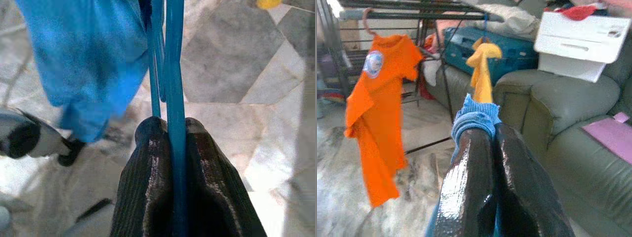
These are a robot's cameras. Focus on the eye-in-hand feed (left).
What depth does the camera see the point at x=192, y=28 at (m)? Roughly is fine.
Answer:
0.79
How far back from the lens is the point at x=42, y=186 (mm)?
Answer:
732
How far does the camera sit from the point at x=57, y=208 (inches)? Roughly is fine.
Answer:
28
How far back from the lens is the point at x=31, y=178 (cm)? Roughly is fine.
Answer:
74
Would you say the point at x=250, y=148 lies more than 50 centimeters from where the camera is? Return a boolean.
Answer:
true
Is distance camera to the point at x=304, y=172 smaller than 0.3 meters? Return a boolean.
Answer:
false
